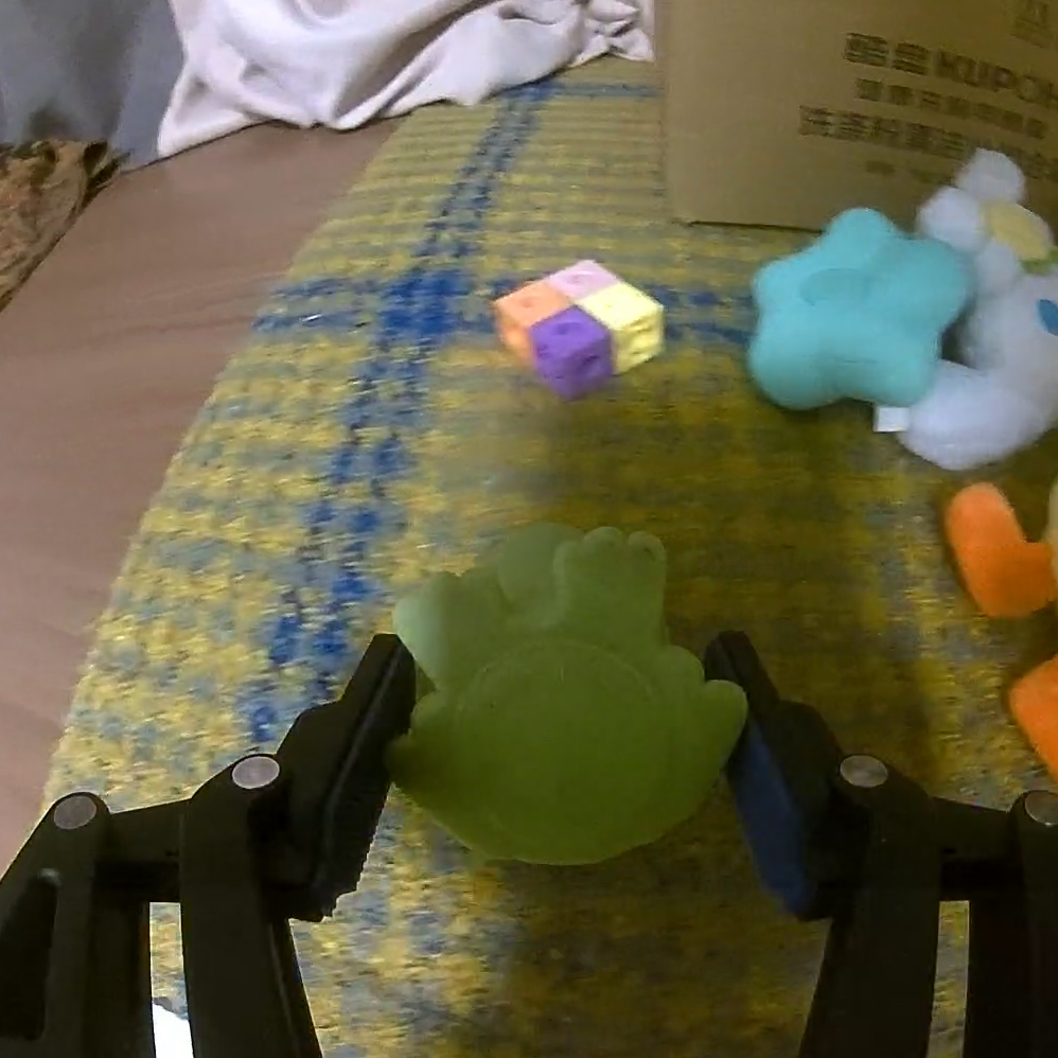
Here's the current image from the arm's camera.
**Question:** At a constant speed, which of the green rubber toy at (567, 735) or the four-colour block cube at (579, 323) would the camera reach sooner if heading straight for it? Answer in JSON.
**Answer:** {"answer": "the green rubber toy"}

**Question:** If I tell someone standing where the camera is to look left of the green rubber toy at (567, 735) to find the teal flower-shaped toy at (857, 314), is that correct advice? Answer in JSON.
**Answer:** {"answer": "no"}

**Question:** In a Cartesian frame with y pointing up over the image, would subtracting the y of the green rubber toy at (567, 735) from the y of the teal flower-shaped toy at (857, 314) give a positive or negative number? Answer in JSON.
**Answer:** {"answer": "positive"}

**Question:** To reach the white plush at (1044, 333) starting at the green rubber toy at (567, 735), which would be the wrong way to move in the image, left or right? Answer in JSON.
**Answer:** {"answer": "left"}

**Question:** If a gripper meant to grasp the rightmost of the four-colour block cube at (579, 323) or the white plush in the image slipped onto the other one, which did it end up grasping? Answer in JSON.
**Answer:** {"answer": "the four-colour block cube"}

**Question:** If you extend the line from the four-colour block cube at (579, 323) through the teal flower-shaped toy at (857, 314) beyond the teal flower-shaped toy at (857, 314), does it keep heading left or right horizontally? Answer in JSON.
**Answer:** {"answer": "right"}

